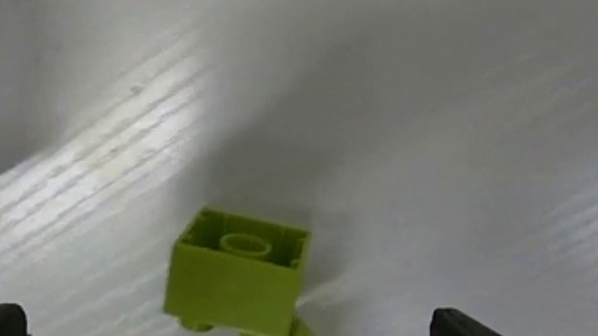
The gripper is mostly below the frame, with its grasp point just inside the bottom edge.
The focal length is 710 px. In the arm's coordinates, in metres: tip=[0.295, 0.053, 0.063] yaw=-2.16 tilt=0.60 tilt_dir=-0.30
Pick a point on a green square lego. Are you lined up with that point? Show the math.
Green square lego: at (239, 266)
Going straight down, the gripper lands at: (248, 283)
Error right in the picture ~ -0.003 m
Error up in the picture ~ 0.004 m
Picture right, in the arm's axes = (cos(yaw), sin(yaw)) = (cos(-2.16), sin(-2.16)) = (-0.556, -0.831)
Picture up, in the arm's axes = (-sin(yaw), cos(yaw)) = (0.831, -0.556)
Move = error right * picture right + error up * picture up = -0.003 * (-0.556, -0.831) + 0.004 * (0.831, -0.556) = (0.005, 0.000) m
Target = tip + move = (0.295, 0.053) + (0.005, 0.000) = (0.300, 0.053) m
Length of the move = sqrt(0.005**2 + 0.000**2) = 0.005 m
Lined up (within 0.02 m)? 0.005 < 0.02, so yes
